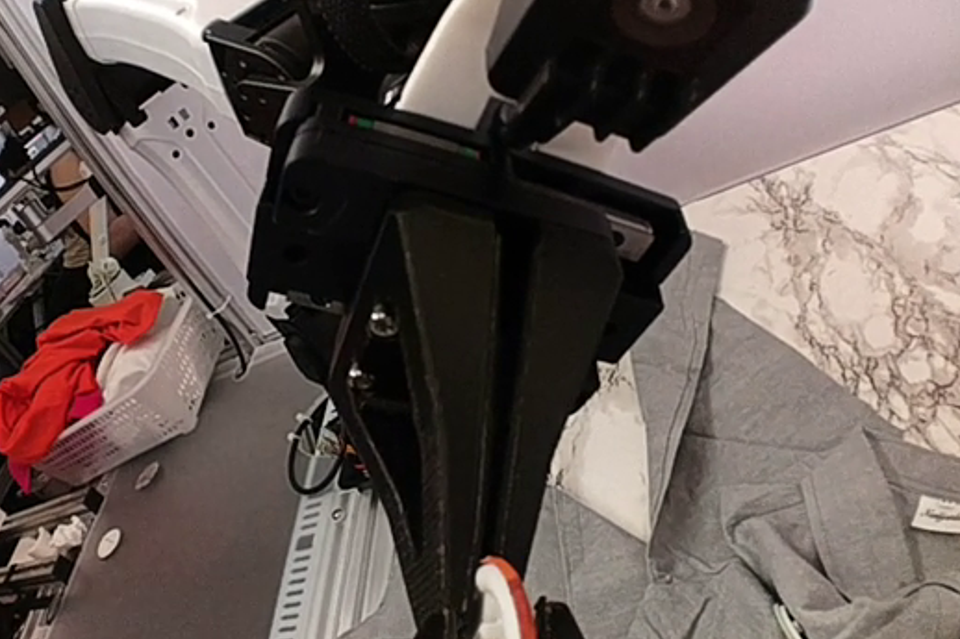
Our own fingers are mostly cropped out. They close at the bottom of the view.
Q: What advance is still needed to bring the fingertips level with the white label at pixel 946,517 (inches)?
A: 5.2 in.
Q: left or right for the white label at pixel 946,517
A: Right.
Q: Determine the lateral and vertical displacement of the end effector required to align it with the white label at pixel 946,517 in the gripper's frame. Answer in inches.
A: 9.9 in to the right, 5.1 in down.
